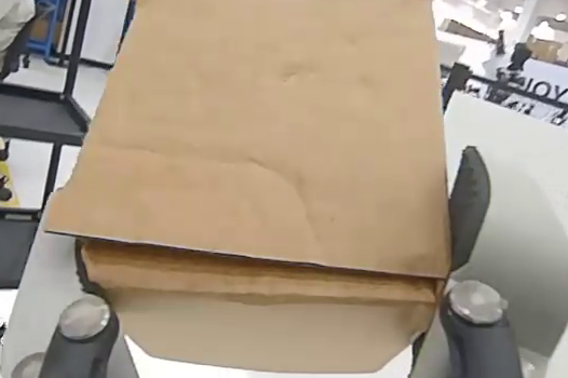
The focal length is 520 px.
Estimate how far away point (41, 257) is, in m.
0.10
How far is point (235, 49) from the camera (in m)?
0.12
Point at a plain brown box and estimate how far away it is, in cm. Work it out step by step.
Location: (259, 183)
Edges: (78, 161), (446, 189)
Size in the image = √((446 - 78)² + (189 - 161)²) = 369 px
Actual size ≈ 7.3 cm
Distance from the camera = focal length × actual size / size in the image = 520 × 7.3 / 369 = 10.3 cm
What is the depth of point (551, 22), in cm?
599.1
